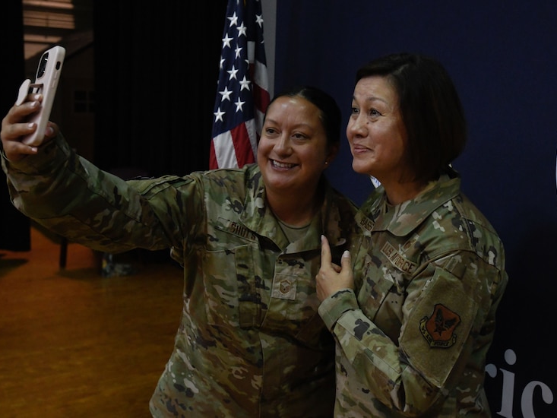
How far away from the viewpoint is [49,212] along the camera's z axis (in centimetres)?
119

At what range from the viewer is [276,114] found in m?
1.58

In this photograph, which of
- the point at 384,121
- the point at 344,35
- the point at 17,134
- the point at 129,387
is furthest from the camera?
the point at 129,387

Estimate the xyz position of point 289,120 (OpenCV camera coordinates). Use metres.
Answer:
(0.03, -0.23, 1.57)

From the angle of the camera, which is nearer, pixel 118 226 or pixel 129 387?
pixel 118 226

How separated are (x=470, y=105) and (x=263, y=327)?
975mm

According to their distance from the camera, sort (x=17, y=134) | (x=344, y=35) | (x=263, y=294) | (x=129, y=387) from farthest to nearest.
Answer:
(x=129, y=387) > (x=344, y=35) > (x=263, y=294) > (x=17, y=134)

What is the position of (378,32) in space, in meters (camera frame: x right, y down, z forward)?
(0.39, -0.68, 2.36)

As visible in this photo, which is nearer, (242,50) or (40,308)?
(242,50)

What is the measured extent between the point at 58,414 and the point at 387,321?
2.05 metres

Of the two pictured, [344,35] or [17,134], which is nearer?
[17,134]

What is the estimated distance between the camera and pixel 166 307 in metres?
4.26

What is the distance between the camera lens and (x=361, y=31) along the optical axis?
246 centimetres

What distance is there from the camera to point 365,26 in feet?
8.00

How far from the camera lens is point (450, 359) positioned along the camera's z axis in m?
1.16

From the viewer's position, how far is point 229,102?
3.14 metres

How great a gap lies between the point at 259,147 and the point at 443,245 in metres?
0.60

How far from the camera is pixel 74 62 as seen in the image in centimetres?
729

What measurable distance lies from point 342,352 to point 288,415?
0.36 metres

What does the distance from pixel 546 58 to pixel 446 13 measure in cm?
45

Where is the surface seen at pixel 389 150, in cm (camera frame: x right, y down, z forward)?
(24, -13, 130)

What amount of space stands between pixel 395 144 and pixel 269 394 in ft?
2.40

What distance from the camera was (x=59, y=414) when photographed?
279 centimetres
